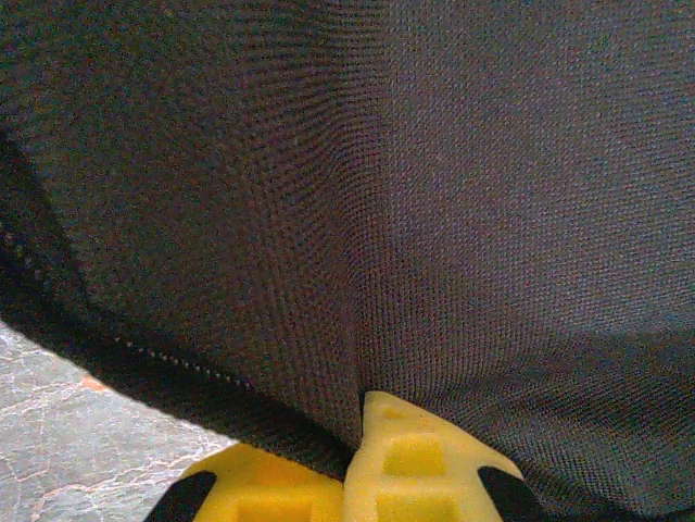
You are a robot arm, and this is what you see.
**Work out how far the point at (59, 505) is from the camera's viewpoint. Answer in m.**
~0.163 m

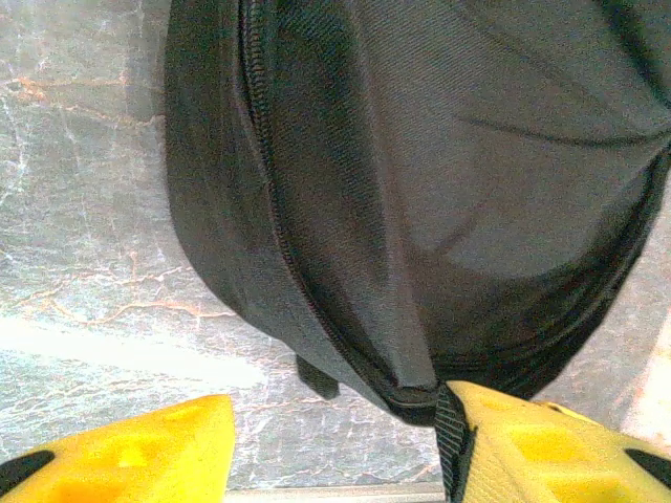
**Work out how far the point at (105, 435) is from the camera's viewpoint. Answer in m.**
~0.070 m

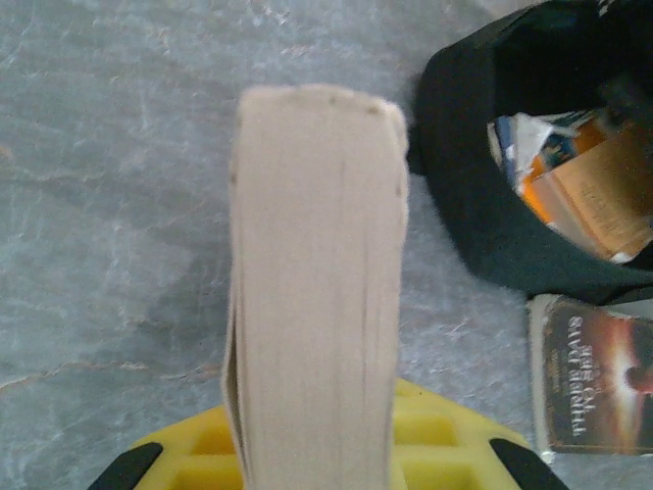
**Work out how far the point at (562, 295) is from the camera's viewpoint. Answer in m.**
~0.394 m

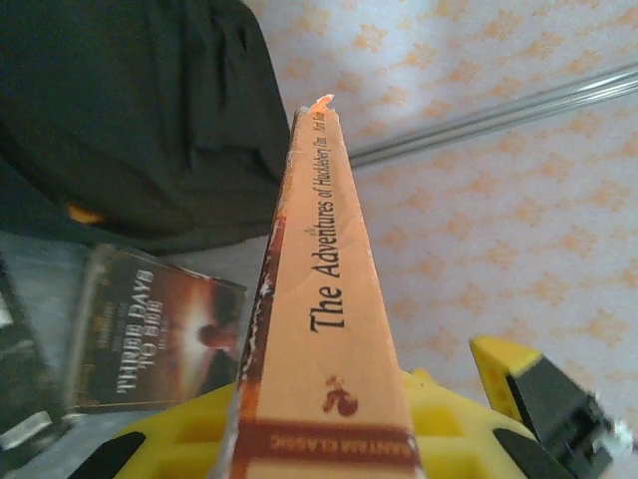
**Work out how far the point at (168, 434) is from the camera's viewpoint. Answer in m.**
~0.064 m

